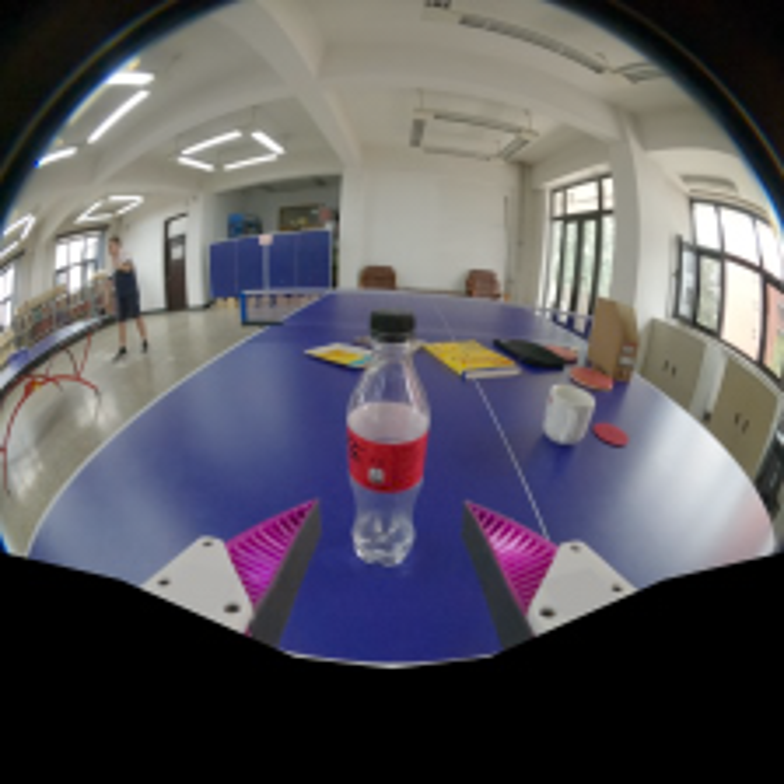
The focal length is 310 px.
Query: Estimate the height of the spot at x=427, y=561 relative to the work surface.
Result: Its height is 0 millimeters.
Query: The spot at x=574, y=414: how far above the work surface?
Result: It's 67 millimeters up.
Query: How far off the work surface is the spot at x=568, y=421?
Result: Its height is 54 millimeters.
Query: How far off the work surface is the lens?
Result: The camera is at 273 millimeters.
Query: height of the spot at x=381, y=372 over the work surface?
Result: It's 201 millimeters up.
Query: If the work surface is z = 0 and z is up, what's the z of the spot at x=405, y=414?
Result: It's 176 millimeters up.
